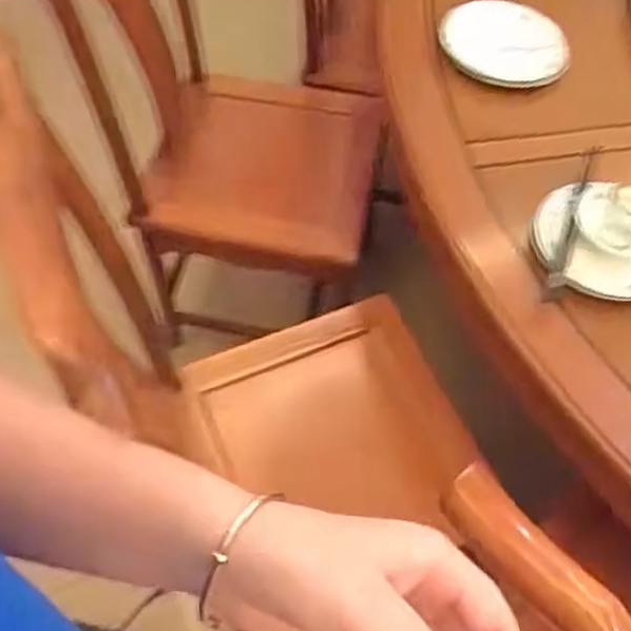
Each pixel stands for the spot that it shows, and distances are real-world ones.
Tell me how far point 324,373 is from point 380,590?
0.86m

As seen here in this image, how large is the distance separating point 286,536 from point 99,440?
4.02 inches

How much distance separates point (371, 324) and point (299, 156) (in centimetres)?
44.4

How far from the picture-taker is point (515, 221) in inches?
39.44

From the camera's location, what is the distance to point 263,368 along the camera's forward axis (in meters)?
1.14

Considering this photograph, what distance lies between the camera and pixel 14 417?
0.36m

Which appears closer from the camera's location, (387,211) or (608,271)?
(608,271)

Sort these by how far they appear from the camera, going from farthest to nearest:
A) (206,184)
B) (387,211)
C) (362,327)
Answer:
(387,211) > (206,184) > (362,327)

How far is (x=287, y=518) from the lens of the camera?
316 mm

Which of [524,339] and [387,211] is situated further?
[387,211]

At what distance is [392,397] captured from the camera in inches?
45.19

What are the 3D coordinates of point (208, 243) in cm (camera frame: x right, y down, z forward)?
(-17.9, -12.1, 130.3)

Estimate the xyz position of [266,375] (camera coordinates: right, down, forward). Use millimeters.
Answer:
(-72, 91, 1135)

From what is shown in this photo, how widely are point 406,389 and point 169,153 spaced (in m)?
0.69

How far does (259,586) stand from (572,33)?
3.768 feet

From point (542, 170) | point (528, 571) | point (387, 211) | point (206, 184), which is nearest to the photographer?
point (528, 571)

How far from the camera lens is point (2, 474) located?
35.4 centimetres

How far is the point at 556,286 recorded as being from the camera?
0.77 meters

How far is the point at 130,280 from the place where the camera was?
95.2 centimetres

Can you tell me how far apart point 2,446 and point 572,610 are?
1.087 feet

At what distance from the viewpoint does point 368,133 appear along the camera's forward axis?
1.39 m

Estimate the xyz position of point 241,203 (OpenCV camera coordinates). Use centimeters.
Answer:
(-13.7, -21.1, 144.9)
